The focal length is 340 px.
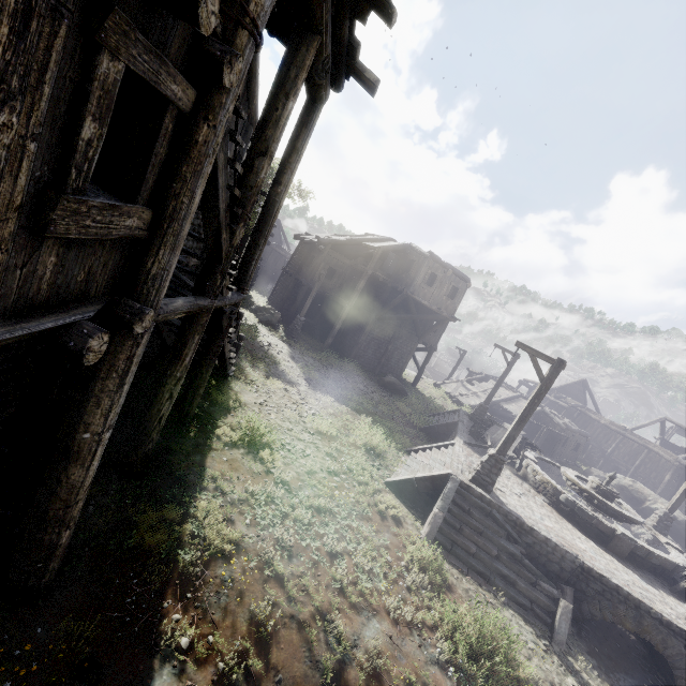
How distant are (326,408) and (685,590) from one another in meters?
13.5

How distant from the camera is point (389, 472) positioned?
41.1 feet

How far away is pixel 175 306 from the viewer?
4855 mm

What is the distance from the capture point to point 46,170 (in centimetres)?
228

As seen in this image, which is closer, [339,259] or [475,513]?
[475,513]

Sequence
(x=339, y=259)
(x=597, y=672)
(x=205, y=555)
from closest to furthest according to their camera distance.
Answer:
(x=205, y=555) < (x=597, y=672) < (x=339, y=259)

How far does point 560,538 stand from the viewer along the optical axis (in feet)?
34.6

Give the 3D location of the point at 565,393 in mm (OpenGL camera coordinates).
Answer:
(29180, -6680, -45000)

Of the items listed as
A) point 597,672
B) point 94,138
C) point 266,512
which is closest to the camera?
point 94,138

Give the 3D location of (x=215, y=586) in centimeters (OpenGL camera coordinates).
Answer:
(-213, -410, -576)

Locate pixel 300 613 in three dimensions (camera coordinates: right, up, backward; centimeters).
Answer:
(-73, -468, -593)

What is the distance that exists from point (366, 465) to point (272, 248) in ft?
123

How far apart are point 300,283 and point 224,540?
22391 mm

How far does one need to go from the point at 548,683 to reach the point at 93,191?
1143 centimetres

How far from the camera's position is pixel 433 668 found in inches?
244

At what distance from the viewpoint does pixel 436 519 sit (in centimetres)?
990

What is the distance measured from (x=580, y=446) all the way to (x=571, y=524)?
23253 mm

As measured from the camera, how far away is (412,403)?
75.9 ft

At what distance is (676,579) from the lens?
463 inches

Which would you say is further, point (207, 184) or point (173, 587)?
point (173, 587)

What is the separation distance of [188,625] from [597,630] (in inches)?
449

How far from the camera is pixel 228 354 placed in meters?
10.6

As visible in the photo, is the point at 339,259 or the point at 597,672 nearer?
the point at 597,672
